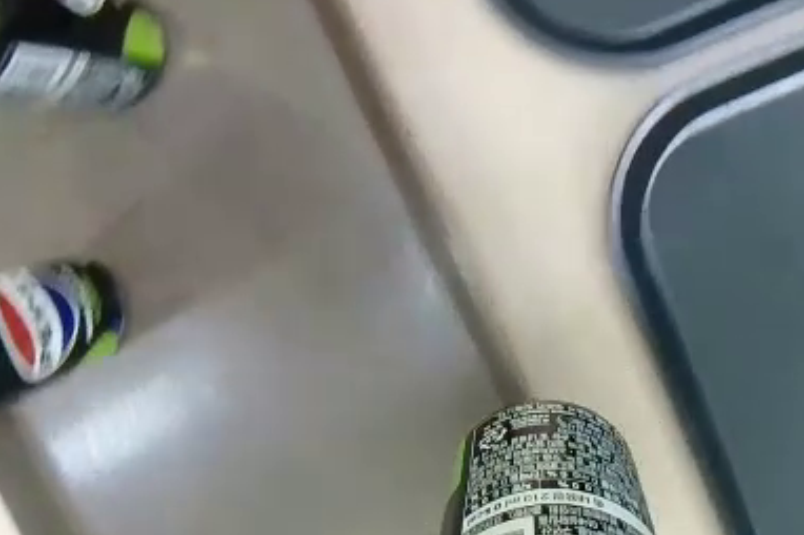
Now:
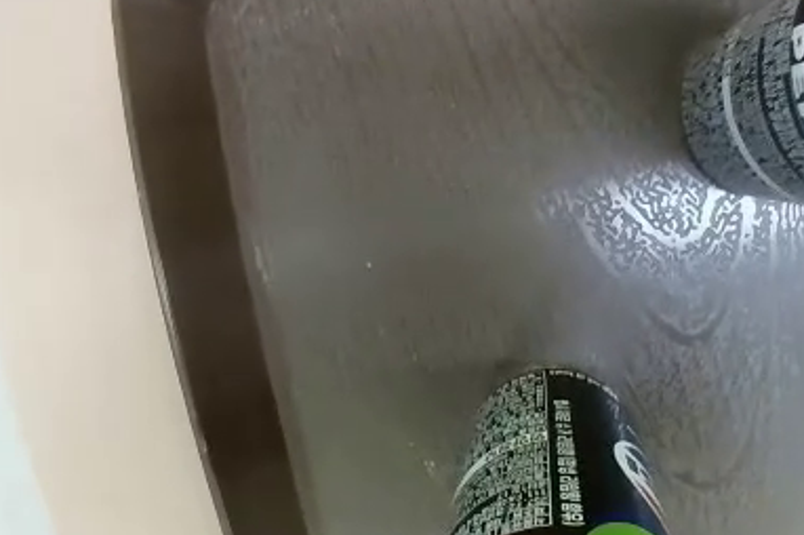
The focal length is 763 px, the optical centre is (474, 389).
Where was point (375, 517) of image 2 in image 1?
out of view
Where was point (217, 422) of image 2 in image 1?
out of view
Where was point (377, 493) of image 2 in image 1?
out of view
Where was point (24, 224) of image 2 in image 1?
out of view
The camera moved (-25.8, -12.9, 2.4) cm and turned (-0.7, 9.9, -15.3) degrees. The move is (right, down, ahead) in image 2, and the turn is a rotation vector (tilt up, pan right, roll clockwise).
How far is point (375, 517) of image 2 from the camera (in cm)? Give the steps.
Same point in image 1: out of view, so can't triangulate
Estimated depth ≈ 25.0 cm
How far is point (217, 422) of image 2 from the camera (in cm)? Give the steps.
Same point in image 1: out of view, so can't triangulate
Estimated depth ≈ 23.8 cm
